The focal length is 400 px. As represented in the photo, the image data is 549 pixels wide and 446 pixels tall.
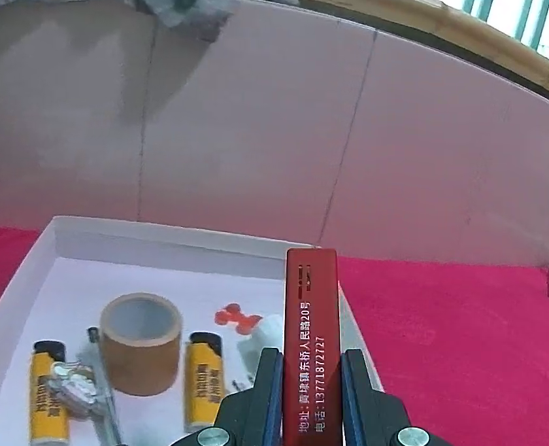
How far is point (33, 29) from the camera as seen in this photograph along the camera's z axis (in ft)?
0.918

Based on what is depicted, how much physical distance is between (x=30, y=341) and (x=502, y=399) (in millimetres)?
390

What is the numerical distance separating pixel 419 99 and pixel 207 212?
0.245m

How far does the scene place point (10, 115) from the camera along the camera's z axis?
0.309 metres

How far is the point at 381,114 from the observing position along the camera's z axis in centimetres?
38.6

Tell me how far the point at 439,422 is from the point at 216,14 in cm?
36.4

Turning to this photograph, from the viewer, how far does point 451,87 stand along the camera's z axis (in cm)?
38.5

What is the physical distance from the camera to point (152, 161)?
14.34 inches

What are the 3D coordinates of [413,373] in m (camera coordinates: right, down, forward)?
(0.115, 0.124, 0.304)

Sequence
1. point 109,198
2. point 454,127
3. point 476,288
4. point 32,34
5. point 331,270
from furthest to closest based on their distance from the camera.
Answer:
1. point 476,288
2. point 454,127
3. point 109,198
4. point 32,34
5. point 331,270

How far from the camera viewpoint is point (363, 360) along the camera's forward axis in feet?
0.349

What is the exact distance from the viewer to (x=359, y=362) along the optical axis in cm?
10.5

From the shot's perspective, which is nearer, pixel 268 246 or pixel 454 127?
pixel 268 246

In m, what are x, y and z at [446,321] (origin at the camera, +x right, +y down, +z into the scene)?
(0.175, 0.099, 0.377)

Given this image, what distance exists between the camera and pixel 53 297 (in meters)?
0.293

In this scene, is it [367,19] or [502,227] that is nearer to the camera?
[367,19]

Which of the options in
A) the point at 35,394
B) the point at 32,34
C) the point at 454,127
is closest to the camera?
the point at 35,394

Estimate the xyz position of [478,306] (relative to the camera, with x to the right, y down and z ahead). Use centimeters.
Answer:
(23.5, 9.2, 41.5)

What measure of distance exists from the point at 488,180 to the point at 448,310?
0.177m

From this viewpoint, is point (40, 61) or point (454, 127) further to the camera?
point (454, 127)

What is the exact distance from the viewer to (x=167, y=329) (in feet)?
0.767

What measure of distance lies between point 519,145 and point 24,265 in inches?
21.22

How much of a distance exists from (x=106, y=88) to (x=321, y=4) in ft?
0.709
